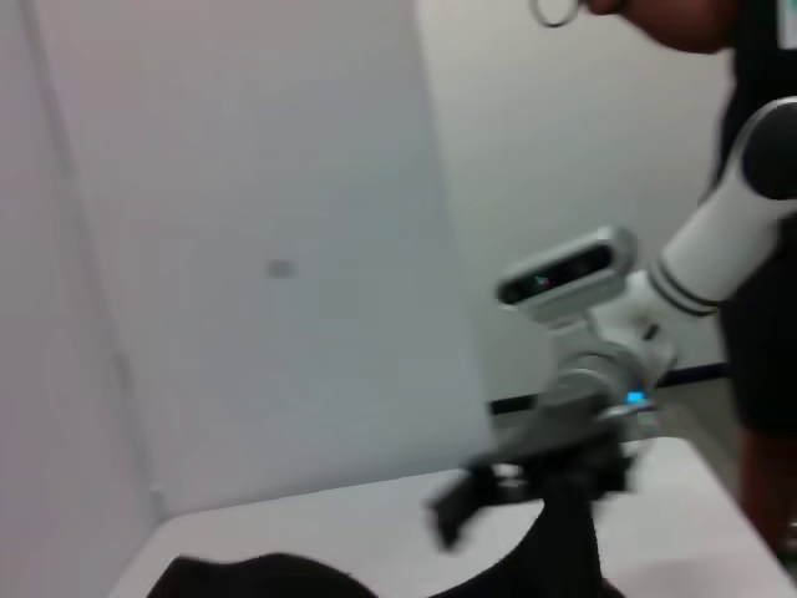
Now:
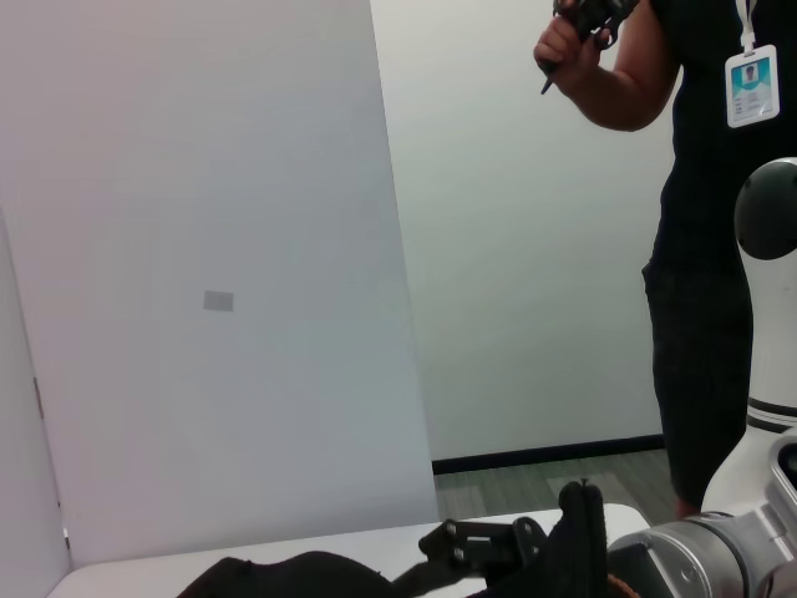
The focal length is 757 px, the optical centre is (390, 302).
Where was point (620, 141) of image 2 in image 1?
[677, 64]
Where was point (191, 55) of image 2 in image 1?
[234, 37]
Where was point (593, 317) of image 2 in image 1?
[656, 248]
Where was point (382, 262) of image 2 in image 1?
[430, 220]
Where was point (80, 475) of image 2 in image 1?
[169, 434]
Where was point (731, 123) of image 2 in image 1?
[785, 45]
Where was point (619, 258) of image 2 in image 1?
[681, 186]
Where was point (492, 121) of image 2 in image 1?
[541, 55]
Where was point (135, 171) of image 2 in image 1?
[192, 152]
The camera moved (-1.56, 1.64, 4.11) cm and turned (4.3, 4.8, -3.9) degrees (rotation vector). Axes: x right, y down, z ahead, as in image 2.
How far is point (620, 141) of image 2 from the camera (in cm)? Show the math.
In image 1: (677, 64)
Lens distortion: small
Without the rotation = (677, 64) rotated by (-4.3, -4.8, 3.9) degrees = (615, 148)
Disparity in y = 148 - 141 = 7 px, too small to triangulate
Depth by eye ≈ 258.8 cm
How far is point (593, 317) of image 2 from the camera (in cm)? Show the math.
In image 1: (656, 248)
Lens distortion: small
Without the rotation = (656, 248) rotated by (-4.3, -4.8, 3.9) degrees = (587, 321)
Disparity in x = 587 - 593 = -6 px, too small to triangulate
Depth by eye ≈ 274.0 cm
